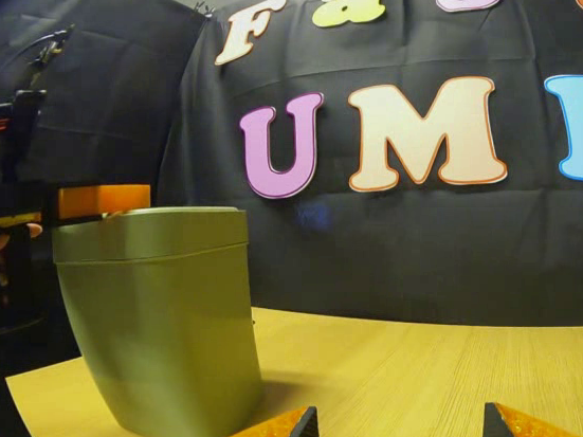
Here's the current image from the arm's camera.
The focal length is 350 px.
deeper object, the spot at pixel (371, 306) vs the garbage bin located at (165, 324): spot at pixel (371, 306)
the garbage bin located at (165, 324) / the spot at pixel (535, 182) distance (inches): 27
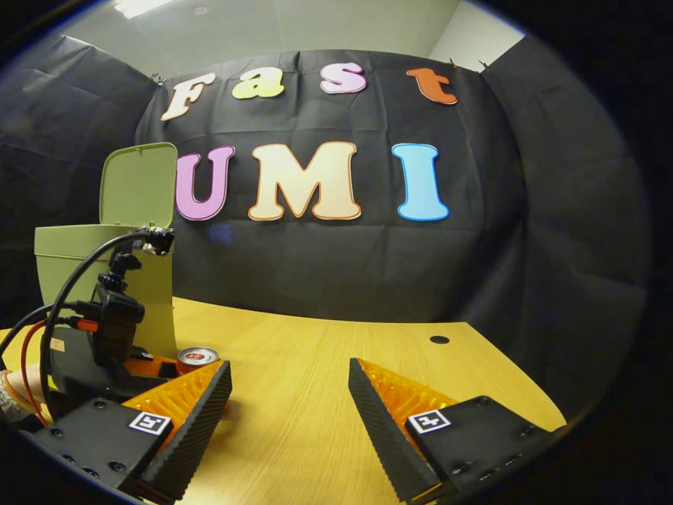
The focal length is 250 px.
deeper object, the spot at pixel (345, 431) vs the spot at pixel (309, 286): spot at pixel (309, 286)
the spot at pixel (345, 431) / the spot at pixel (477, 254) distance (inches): 27
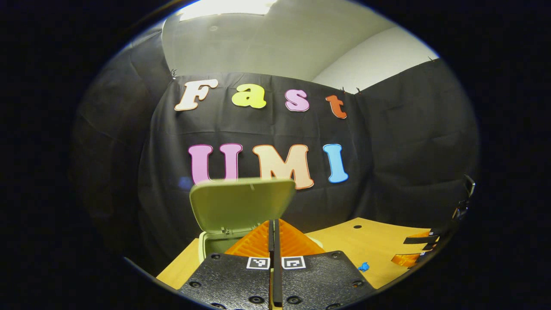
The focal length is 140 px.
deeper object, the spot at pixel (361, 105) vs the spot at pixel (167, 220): spot at pixel (361, 105)
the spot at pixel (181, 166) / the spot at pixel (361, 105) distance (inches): 61
